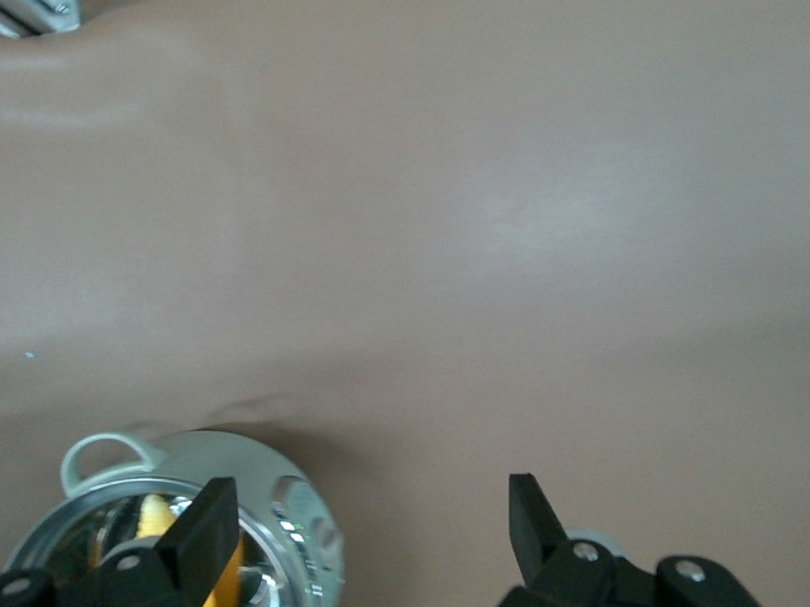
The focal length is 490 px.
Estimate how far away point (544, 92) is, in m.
0.481
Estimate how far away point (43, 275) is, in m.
0.488
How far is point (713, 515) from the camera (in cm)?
49.7
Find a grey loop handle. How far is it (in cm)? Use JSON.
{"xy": [74, 483], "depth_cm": 37.8}
